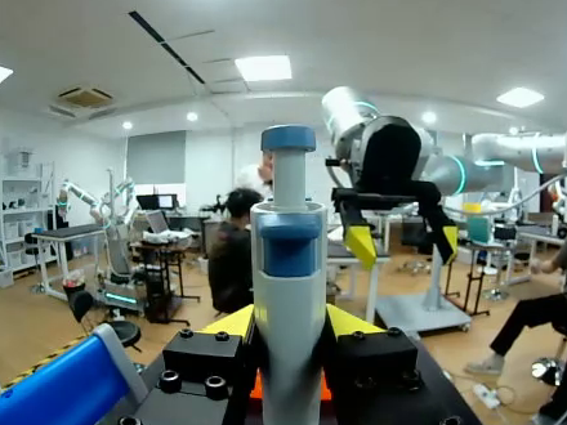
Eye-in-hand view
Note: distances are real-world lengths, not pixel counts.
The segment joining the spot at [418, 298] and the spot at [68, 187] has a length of 3.6 m.
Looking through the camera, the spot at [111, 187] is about 2.6 m away.
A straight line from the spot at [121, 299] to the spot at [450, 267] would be 3.5 m long.
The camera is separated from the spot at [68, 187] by 2.0 m.
